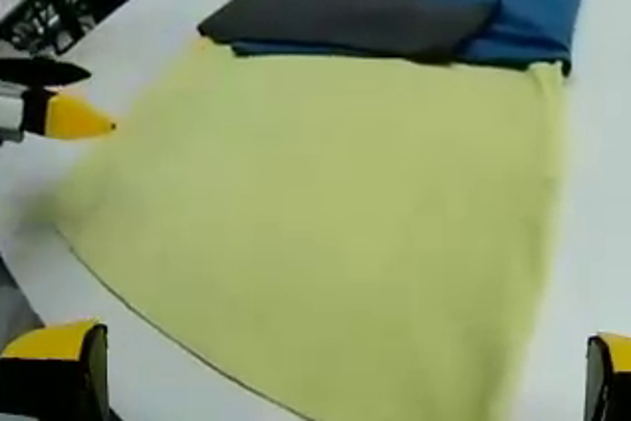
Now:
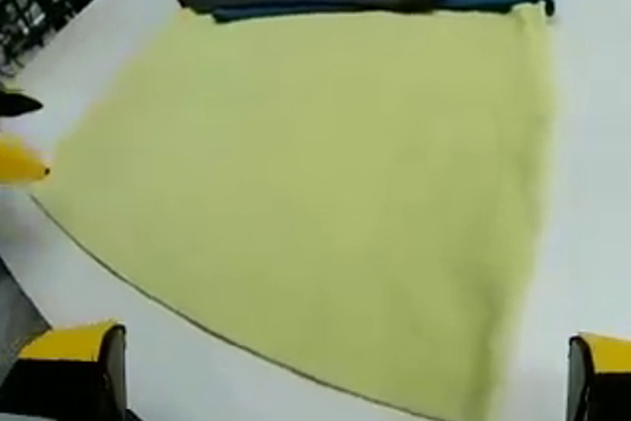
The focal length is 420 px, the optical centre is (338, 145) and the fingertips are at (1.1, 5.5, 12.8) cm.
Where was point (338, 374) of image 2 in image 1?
[337, 417]
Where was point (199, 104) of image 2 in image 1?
[216, 142]
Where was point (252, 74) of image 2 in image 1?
[270, 116]
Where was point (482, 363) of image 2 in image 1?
[480, 417]
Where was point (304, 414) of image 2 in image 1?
out of view
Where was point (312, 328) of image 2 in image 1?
[316, 374]
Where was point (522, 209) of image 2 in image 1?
[529, 272]
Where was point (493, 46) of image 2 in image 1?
[509, 105]
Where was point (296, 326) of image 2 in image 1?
[301, 371]
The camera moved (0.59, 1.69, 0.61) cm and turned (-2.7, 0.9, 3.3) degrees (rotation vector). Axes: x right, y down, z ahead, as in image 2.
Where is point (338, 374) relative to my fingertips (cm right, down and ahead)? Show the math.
In image 1: (337, 417)
Lens distortion: too large to triangulate
Estimated depth ≈ 14.2 cm
Right of the camera ≈ 0.0 cm
Down from the camera ≈ 8.7 cm
Offset = (right, down, depth) - fingertips = (0.0, 8.7, 14.2) - (1.1, 5.5, 12.8) = (-1.1, 3.2, 1.4) cm
Between the fingers? no
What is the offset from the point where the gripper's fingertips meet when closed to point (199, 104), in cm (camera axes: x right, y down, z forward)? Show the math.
In image 1: (216, 142)
Lens distortion: too large to triangulate
Estimated depth ≈ 28.4 cm
Right of the camera ≈ -9.8 cm
Down from the camera ≈ -2.9 cm
Offset = (right, down, depth) - fingertips = (-9.8, -2.9, 28.4) - (1.1, 5.5, 12.8) = (-10.9, -8.4, 15.6) cm
Between the fingers? no
